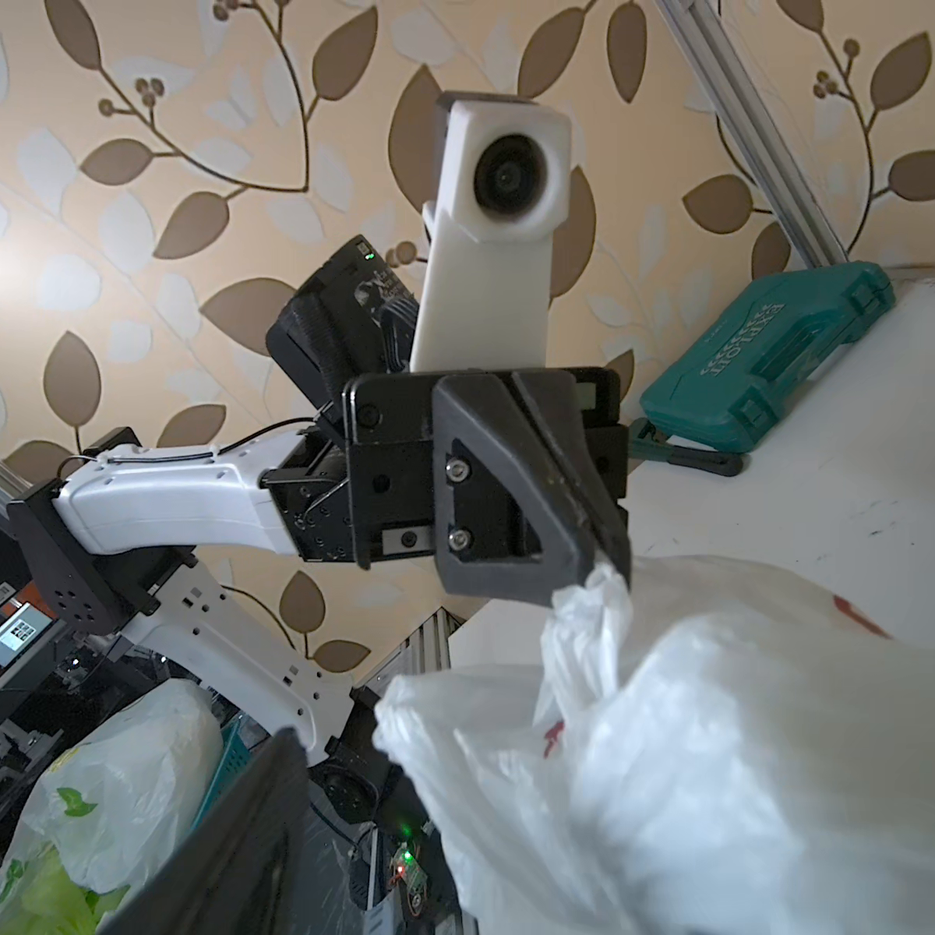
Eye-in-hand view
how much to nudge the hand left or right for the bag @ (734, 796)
Around 3.6 cm to the right.

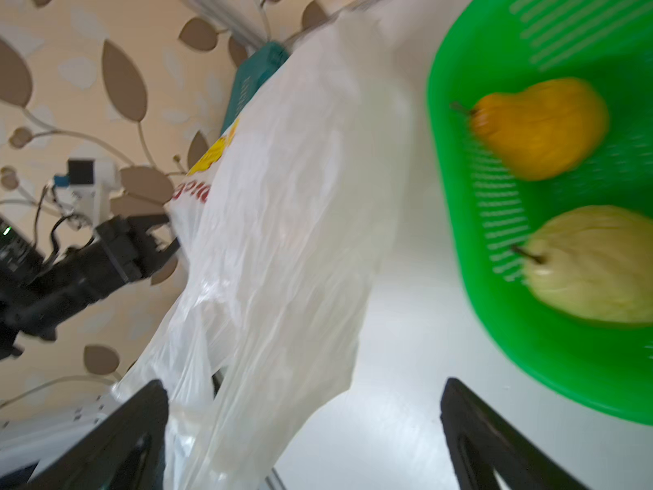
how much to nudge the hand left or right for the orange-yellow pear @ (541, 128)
Around 17.3 cm to the right.

